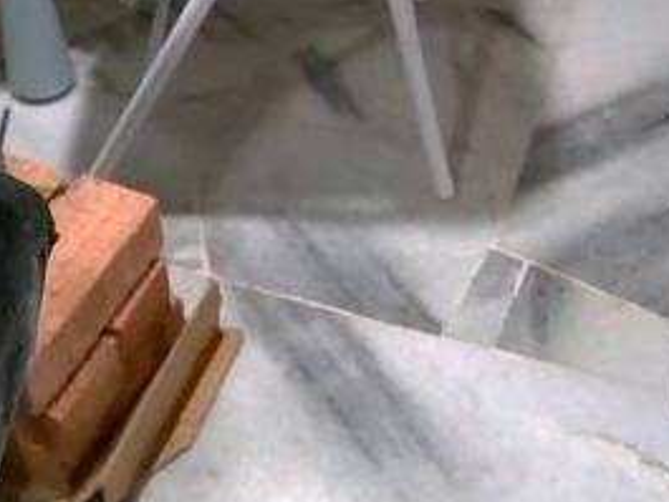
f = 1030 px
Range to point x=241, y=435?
94.0 cm

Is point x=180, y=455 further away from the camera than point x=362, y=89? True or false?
false

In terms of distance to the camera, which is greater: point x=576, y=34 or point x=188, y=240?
point x=576, y=34

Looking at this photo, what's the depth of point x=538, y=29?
134.7 cm

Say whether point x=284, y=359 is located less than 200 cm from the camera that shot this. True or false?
true

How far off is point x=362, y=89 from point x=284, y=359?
41.3 cm

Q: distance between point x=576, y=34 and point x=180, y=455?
77.2 cm

